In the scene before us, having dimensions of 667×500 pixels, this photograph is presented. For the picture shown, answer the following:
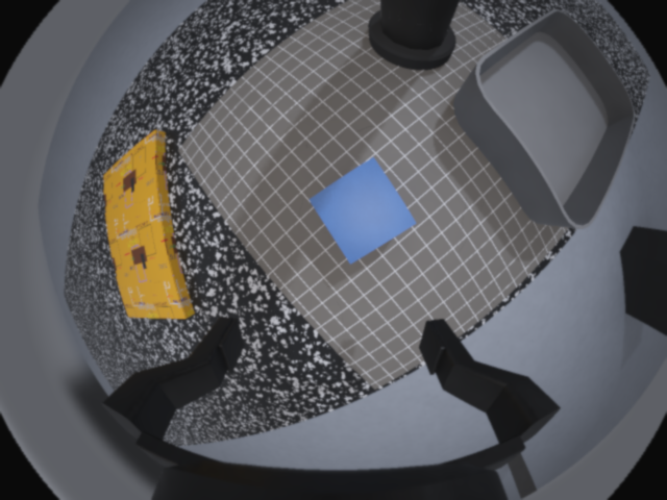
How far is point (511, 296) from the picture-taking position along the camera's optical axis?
18.6cm

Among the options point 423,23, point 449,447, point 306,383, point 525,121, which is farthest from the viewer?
point 449,447

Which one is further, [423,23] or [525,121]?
[525,121]

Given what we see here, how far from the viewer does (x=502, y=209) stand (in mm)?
175

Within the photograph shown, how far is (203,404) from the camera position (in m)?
0.286

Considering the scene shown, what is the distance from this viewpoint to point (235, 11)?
17.8cm

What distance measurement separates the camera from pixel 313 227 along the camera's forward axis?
0.208m

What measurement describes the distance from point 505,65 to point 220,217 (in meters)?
0.360

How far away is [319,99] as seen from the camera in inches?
7.39

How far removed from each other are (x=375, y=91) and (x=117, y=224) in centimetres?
38.8

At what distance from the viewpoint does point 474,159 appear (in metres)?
0.174

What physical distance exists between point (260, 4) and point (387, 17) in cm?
20.6

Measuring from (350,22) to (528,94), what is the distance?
0.692ft

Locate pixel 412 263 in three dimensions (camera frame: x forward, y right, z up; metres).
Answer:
(0.198, 0.070, -0.012)

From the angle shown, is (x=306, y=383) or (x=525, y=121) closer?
(x=525, y=121)

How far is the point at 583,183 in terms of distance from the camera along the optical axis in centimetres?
13.7

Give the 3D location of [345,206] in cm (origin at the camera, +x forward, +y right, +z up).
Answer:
(14.9, 0.8, 2.8)
